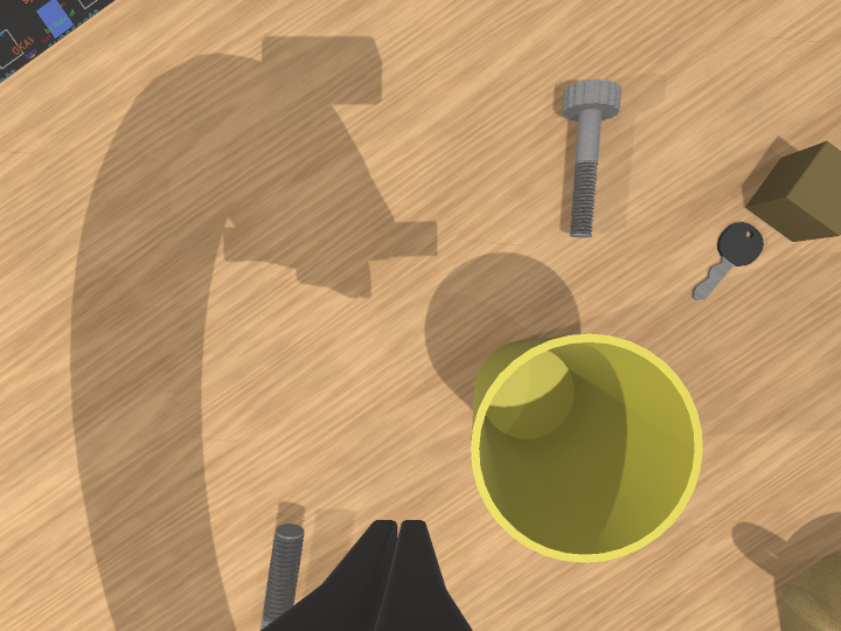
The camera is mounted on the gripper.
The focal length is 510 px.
### Please estimate how far the bolt at column 589, row 112 lies ahead of the gripper tips along its pointing axis.
roughly 0.160 m

### What's the lateral misalignment of the key relative to the jaws?
0.170 m right

### How far am I from the bolt at column 283, row 571, measured at the fingertips?
roughly 0.186 m

